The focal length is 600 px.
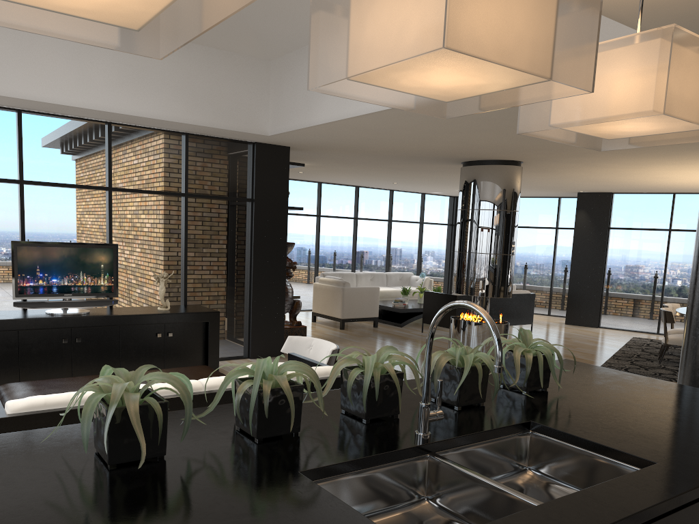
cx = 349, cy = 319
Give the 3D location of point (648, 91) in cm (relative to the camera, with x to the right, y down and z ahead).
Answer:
(90, -69, 182)

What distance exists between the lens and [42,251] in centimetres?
589

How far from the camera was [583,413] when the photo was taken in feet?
6.87

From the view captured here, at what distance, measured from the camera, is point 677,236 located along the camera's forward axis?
11.5m

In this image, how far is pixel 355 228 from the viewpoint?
1342 cm

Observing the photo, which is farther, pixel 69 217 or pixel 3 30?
pixel 69 217

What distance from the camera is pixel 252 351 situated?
7.81 metres

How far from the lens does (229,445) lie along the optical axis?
1.63 metres

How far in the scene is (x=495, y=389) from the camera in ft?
6.78

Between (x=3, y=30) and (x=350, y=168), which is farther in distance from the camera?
(x=350, y=168)

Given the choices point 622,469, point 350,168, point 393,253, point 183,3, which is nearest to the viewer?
point 183,3

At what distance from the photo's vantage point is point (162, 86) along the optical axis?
6166 millimetres

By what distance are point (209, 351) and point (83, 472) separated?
5.40 metres

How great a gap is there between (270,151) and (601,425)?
251 inches

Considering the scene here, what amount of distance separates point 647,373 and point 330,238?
718cm

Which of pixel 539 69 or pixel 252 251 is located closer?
pixel 539 69

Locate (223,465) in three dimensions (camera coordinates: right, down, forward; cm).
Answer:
(-31, 36, 149)

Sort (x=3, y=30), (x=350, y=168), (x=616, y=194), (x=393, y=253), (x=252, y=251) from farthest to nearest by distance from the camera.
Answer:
(x=393, y=253) → (x=616, y=194) → (x=350, y=168) → (x=252, y=251) → (x=3, y=30)

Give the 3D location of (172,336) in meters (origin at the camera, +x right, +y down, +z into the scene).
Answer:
(-1.91, 0.18, 6.51)

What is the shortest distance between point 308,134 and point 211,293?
7.49 feet

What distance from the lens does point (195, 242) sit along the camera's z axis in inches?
286

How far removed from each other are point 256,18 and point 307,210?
6.82 meters

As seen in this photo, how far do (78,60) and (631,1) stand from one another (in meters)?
4.96
